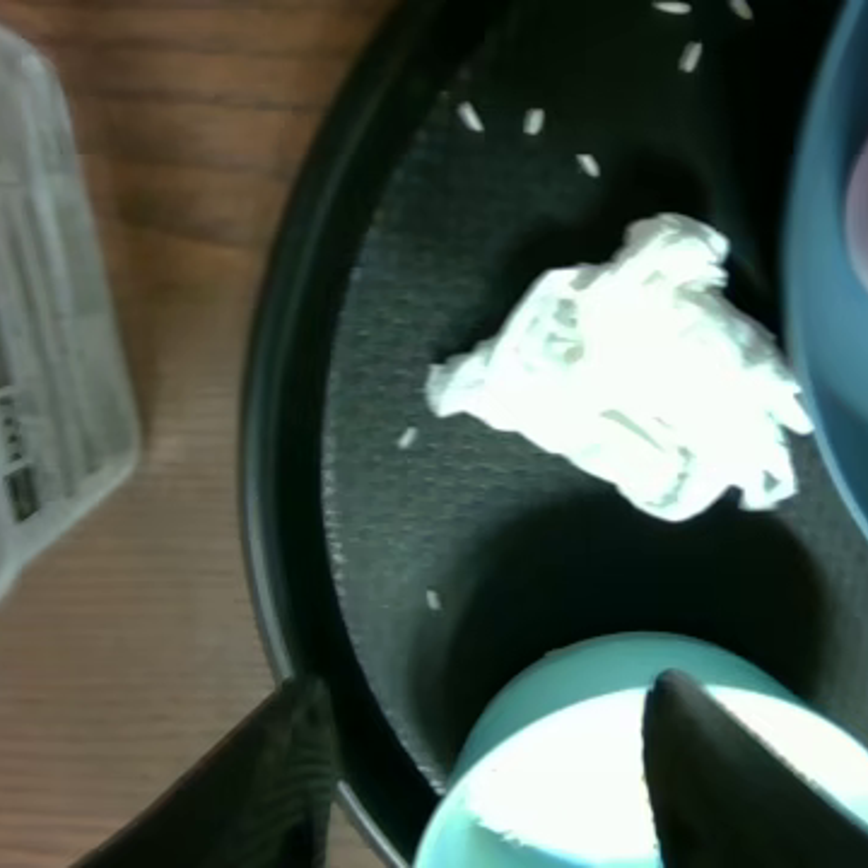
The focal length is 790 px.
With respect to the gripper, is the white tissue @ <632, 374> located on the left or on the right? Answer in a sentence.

The lateral correction needed for the white tissue @ <632, 374> is to the right.

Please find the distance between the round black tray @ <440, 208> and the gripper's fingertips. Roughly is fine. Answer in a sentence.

Measured from the fingertips, the round black tray @ <440, 208> is 13 cm away.

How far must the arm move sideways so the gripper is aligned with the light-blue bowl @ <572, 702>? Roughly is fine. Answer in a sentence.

To line the gripper up with the light-blue bowl @ <572, 702>, it needs to move 2 cm to the right.

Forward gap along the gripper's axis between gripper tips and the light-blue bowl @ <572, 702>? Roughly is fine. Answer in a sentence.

Looking down the gripper's axis, the fingertips are behind the light-blue bowl @ <572, 702> by 6 cm.

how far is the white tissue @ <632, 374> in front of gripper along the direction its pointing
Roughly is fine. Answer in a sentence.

Counting only the direction the gripper points, the white tissue @ <632, 374> is ahead of the jaw tips by 9 cm.

